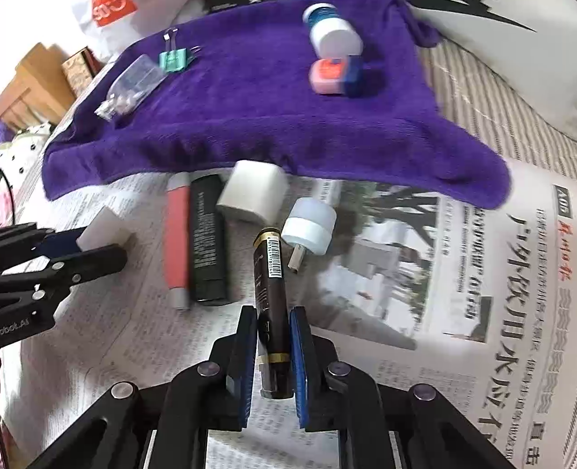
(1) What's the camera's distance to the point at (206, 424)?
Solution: 2.2 in
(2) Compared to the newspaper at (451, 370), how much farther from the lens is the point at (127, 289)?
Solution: 2.1 in
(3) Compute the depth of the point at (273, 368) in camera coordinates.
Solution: 3.9 in
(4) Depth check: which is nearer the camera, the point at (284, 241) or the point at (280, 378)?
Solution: the point at (280, 378)
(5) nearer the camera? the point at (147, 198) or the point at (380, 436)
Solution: the point at (380, 436)
